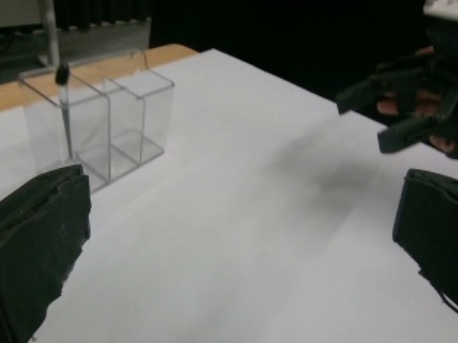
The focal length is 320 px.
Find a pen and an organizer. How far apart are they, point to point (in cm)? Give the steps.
Pen: at (61, 76), depth ≈ 27.3 cm
Organizer: at (105, 110), depth ≈ 26.1 cm
Gap across the image ≈ 5.3 cm
Depth gap = 27.3 - 26.1 = 1.2 cm
Straight-line distance = √(gap across the image² + depth gap²) = √(5.3² + 1.2²) = 5.4 cm
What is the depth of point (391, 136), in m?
0.260
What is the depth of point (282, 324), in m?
0.240
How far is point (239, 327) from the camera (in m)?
0.232
